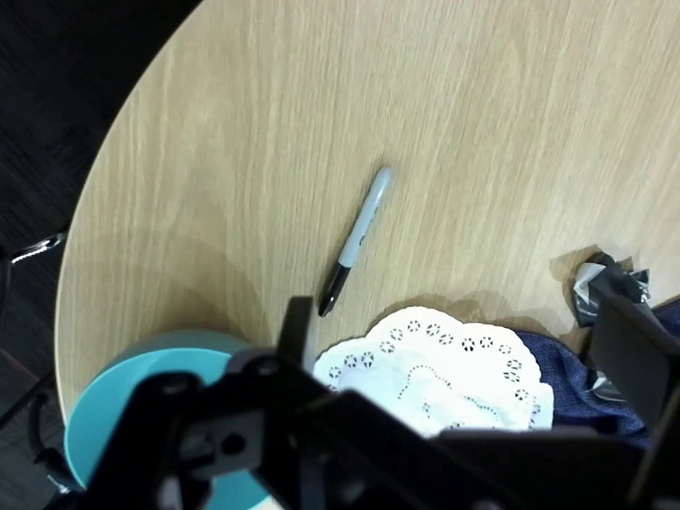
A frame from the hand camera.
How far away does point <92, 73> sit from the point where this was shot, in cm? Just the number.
103.9

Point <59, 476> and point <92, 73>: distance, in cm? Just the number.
73.8

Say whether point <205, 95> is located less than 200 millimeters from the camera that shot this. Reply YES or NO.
NO

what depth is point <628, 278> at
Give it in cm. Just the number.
43.5

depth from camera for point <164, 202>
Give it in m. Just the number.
0.389

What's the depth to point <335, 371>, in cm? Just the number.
46.1

